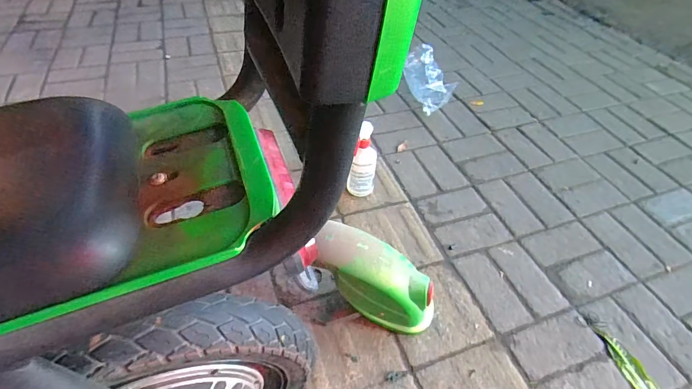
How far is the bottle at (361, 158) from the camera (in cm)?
95.2
